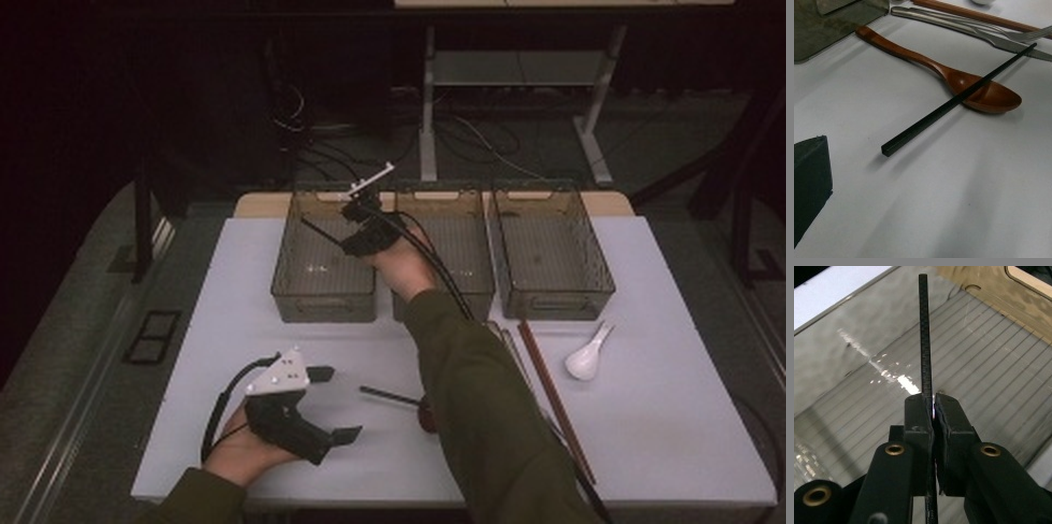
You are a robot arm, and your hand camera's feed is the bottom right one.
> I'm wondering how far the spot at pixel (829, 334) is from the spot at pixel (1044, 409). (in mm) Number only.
185
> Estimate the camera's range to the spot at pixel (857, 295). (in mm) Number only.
167
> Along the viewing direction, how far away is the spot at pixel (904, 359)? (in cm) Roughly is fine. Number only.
23
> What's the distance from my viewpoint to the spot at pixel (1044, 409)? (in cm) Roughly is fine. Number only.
20
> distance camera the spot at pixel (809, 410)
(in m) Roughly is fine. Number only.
0.20
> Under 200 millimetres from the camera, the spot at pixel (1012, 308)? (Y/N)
N.
